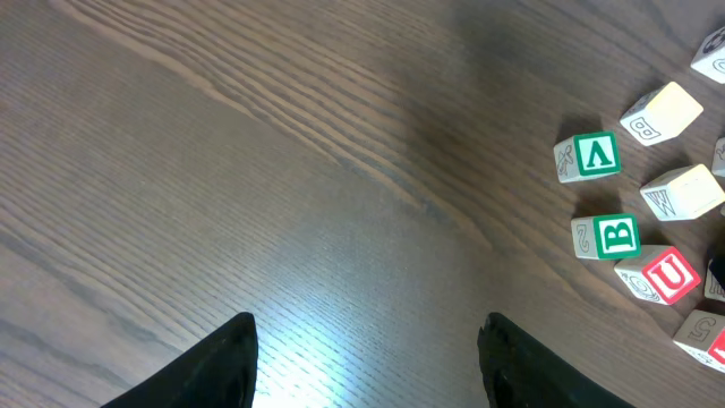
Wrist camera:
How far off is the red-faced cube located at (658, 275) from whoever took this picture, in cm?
Roughly 25.0 cm.

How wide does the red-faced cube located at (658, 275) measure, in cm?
About 4.1 cm, judging by the image.

